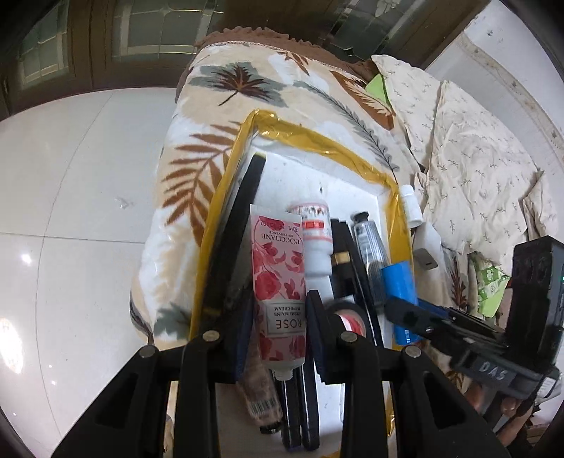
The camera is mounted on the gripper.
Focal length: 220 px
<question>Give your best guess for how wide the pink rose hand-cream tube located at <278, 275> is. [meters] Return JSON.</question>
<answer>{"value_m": 0.029}</answer>
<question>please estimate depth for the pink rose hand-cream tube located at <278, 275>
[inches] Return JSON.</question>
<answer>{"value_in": 4.7}</answer>
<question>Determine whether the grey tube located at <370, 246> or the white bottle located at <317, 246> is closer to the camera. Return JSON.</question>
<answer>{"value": "white bottle"}</answer>
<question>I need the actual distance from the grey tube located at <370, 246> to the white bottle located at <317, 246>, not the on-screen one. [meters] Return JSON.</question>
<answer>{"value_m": 0.074}</answer>
